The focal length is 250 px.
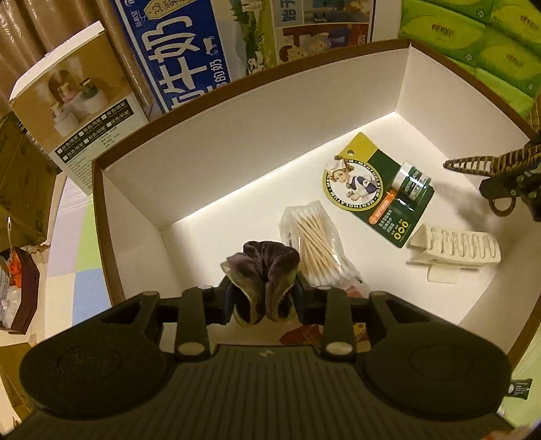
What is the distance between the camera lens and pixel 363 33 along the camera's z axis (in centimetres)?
22.9

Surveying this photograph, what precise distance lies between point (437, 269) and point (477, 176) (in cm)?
13.4

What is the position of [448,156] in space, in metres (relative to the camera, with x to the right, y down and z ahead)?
(0.226, -0.073, 0.246)

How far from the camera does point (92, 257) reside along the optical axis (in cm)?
24.0

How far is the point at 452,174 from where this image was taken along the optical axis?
237 millimetres

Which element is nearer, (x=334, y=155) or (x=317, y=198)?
(x=317, y=198)

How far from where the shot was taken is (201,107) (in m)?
0.167

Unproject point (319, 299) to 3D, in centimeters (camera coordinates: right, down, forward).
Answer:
(2.2, 3.4, 9.8)

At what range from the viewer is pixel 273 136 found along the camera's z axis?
223 millimetres

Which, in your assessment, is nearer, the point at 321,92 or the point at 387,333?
the point at 387,333

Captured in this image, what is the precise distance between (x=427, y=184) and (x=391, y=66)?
137 mm

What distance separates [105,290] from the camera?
0.219m

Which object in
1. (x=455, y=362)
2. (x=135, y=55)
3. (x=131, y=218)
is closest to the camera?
(x=455, y=362)

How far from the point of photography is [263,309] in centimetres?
12.8

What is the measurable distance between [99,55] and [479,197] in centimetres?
44.6

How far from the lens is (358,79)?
0.216 m

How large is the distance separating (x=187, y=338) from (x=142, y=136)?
5.79 inches

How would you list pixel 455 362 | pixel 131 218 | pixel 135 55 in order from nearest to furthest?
pixel 455 362, pixel 131 218, pixel 135 55

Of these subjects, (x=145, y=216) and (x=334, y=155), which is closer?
(x=145, y=216)

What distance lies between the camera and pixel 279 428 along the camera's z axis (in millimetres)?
36

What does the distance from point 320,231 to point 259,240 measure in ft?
0.188

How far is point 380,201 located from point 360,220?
31 mm

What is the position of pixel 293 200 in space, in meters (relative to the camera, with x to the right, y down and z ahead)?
(0.027, -0.014, 0.245)
